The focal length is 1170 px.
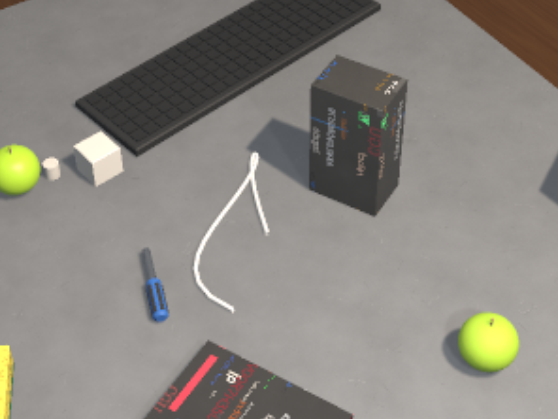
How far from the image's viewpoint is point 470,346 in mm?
1191

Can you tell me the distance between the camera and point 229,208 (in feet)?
4.513

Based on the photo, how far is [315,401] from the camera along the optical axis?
118.0 cm

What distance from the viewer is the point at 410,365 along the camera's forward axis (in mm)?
1226

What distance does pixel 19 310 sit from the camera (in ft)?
4.183

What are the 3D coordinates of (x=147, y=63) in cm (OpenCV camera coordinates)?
(-17.4, -19.4, 154.1)

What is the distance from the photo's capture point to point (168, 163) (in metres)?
1.434

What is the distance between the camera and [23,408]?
118.8cm

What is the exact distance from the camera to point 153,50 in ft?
5.209

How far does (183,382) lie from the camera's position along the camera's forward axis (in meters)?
1.195
